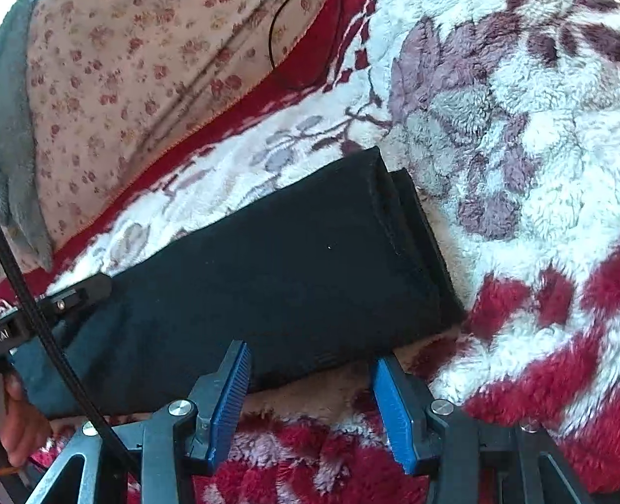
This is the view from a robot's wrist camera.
**distance camera pixel (377, 341)
Give it in inches. A rough figure will do.**
Depth: 4 inches.

**From this vantage point, how far off is pixel (69, 350) (inches)? A rough figure will do.**
Maybe 8 inches.

**Which is the far one, pixel (528, 150) or pixel (112, 50)?**
I think pixel (112, 50).

**In this image, which is closer: pixel (312, 101) or pixel (373, 305)?**
Closer: pixel (373, 305)

**Check whether the distance from the camera to pixel (505, 88) exceeds 2.7 inches. (yes/no)**
yes

**Pixel (377, 341) from pixel (505, 88), distance (inches)? A rough figure will do.**
Straight line: 5 inches.

